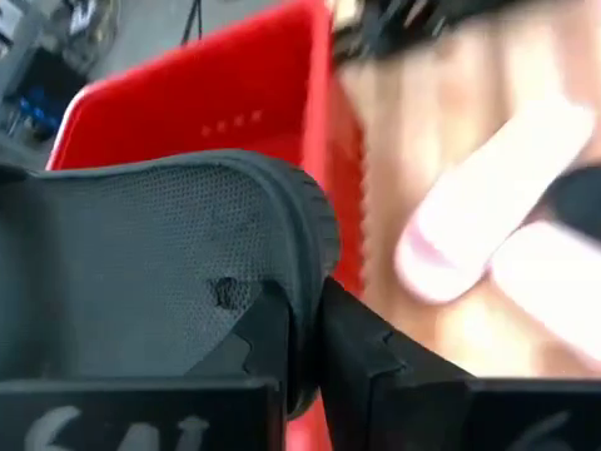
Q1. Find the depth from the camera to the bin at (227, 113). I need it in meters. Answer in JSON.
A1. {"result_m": 0.631}

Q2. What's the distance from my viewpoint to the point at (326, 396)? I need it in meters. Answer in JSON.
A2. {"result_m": 0.084}

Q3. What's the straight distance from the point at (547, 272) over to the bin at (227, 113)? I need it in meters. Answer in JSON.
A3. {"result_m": 0.473}

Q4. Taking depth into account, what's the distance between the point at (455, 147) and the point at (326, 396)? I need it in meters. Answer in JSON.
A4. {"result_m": 0.503}

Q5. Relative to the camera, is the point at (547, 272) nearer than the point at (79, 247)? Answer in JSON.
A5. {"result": false}

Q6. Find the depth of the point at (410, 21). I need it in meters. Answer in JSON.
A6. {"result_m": 0.614}

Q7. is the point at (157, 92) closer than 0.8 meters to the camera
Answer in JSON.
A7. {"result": true}

